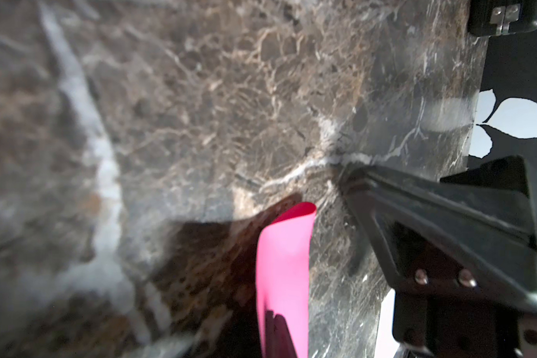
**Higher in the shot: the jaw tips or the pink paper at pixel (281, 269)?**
In the shot, the pink paper at pixel (281, 269) appears higher than the jaw tips.

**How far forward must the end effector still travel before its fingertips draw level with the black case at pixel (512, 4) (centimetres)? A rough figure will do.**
About 25 cm along the axis.

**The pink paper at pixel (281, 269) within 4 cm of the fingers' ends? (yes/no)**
yes

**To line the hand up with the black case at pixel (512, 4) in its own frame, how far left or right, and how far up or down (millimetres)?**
You'd move 248 mm right and 116 mm up.

